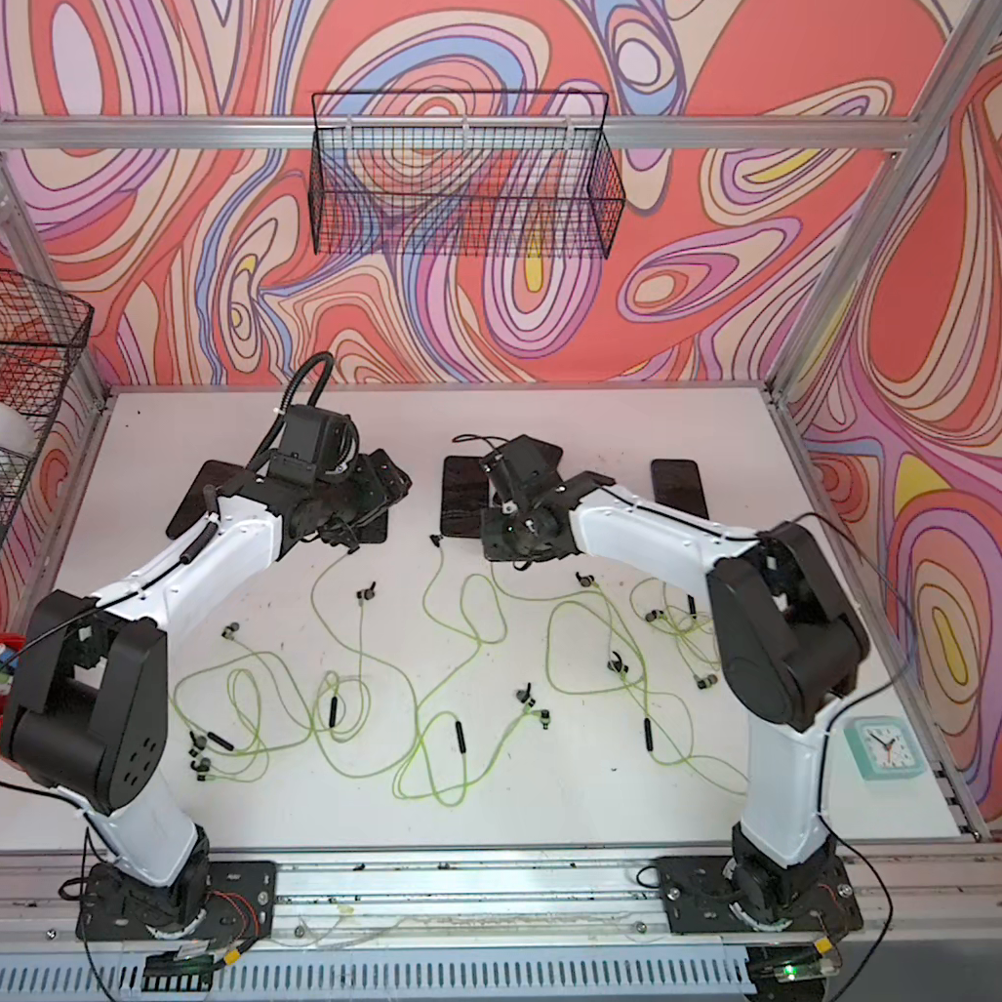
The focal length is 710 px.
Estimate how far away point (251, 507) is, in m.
0.635
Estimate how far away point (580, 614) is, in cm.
95.6
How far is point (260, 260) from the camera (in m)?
1.085
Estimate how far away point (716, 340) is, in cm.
121.0
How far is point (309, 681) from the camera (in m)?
0.900
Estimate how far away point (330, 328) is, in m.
1.175
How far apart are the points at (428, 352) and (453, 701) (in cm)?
58.6
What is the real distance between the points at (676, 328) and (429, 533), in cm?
54.4
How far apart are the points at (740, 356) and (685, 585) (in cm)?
77.5
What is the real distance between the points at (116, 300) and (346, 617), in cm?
61.9
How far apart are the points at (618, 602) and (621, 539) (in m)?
0.358
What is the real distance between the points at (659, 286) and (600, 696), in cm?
62.9
